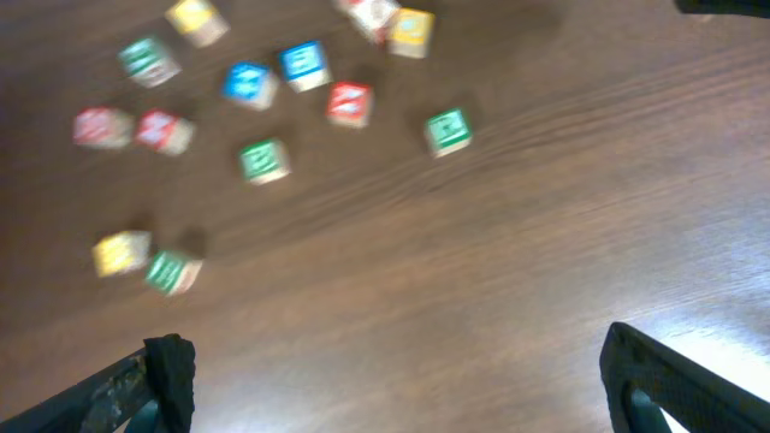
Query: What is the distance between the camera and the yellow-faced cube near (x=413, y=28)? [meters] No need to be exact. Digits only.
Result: 0.36
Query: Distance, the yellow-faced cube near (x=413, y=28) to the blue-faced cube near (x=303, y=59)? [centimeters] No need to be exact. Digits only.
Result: 11
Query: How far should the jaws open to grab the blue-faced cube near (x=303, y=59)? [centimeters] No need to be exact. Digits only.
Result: 4
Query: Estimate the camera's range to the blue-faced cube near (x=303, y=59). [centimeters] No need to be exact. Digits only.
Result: 36
